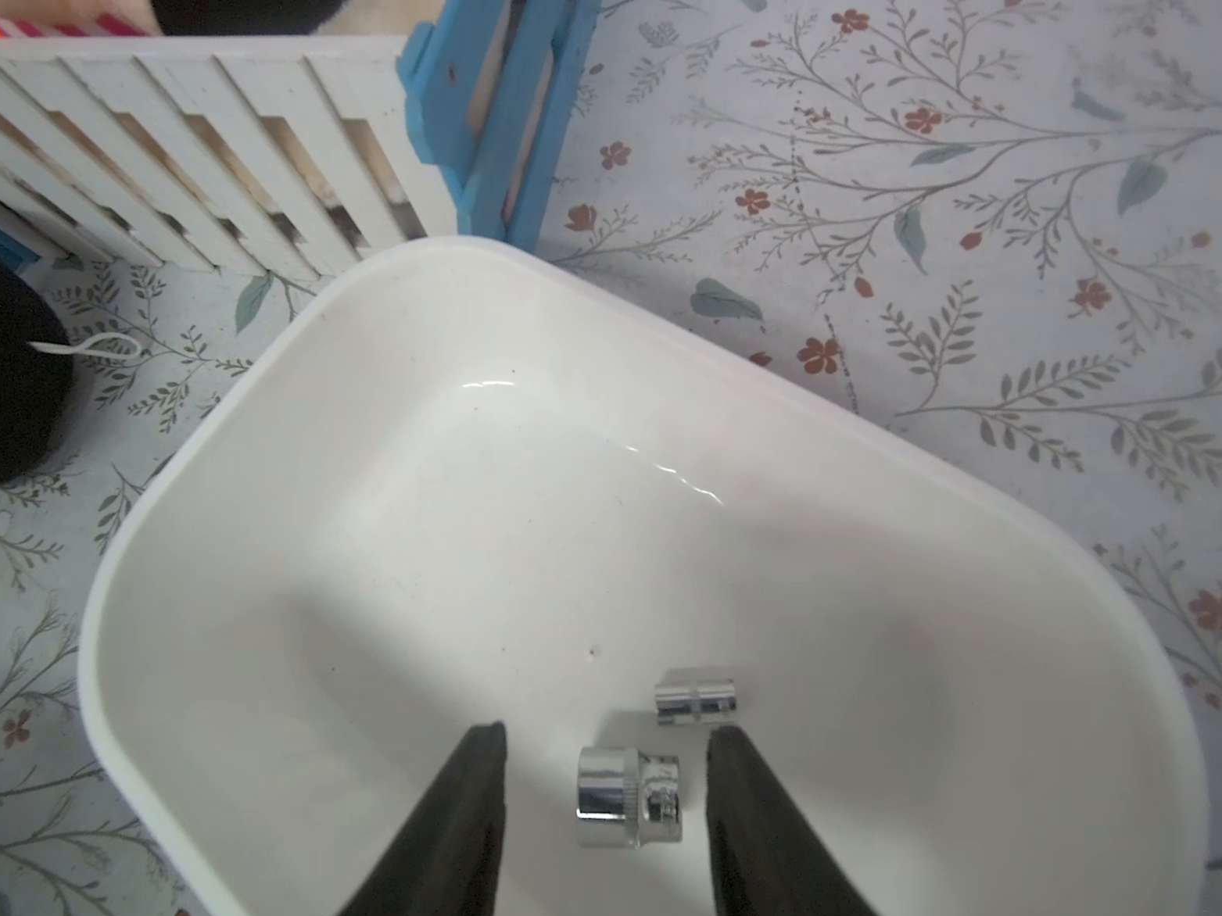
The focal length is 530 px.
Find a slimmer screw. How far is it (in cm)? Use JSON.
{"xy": [697, 697], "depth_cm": 17.0}
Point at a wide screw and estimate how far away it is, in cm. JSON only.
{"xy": [630, 799], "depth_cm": 15.7}
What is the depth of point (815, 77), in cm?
26.8
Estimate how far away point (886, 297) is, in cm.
22.0
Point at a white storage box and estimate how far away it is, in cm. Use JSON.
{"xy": [102, 650], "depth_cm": 13.9}
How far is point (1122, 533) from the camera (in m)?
0.177
